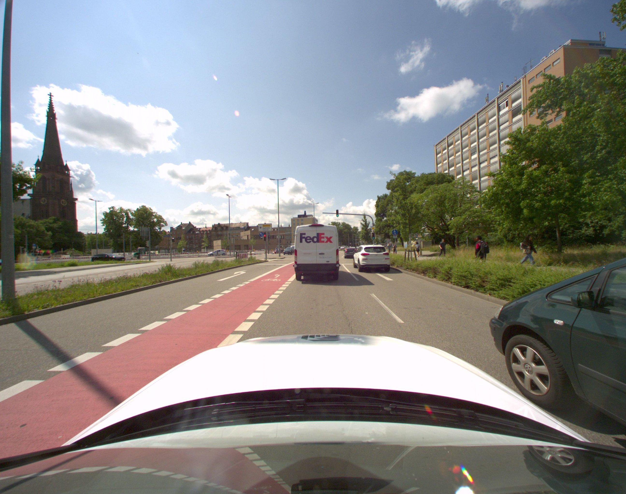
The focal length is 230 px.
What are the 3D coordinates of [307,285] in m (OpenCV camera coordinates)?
(-0.39, 1.57, 9.41)

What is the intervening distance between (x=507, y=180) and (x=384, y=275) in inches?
320

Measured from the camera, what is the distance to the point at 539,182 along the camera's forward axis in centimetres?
1144

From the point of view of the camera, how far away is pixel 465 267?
7983 millimetres

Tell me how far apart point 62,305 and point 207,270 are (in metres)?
7.90

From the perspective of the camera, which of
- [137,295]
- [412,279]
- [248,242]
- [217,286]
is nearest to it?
[137,295]

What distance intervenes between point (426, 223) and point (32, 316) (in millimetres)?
28515

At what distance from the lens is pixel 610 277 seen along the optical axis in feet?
5.61

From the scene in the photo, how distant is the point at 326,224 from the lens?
33.3 ft

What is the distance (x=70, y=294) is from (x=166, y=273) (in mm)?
4769

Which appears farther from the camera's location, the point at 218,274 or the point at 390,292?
the point at 218,274

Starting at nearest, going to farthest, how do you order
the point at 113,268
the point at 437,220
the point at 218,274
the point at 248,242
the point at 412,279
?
the point at 412,279, the point at 218,274, the point at 113,268, the point at 437,220, the point at 248,242

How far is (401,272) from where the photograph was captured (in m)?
13.4

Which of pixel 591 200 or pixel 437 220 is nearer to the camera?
pixel 591 200

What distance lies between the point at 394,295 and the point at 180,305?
20.1ft

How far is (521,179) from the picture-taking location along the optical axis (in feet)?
42.2

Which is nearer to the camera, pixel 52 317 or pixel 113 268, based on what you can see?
pixel 52 317

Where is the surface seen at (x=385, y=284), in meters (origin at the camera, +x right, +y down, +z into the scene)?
(2.79, 1.56, 9.58)

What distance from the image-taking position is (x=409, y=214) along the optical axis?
14.8 metres

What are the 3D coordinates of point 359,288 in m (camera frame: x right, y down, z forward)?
(1.53, 1.54, 8.49)

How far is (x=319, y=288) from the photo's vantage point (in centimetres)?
882

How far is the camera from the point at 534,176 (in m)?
11.5

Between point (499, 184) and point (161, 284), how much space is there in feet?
62.0
